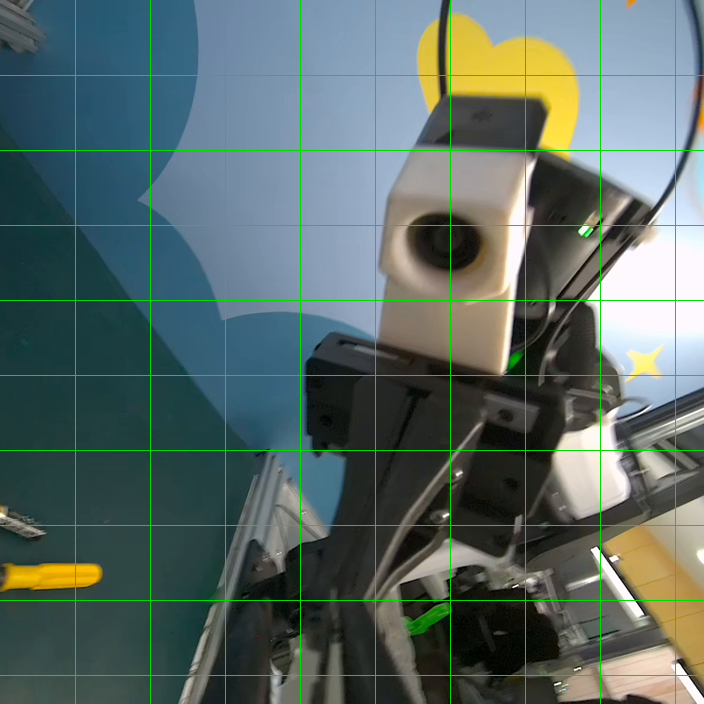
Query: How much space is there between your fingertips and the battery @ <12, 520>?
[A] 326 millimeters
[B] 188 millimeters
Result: A
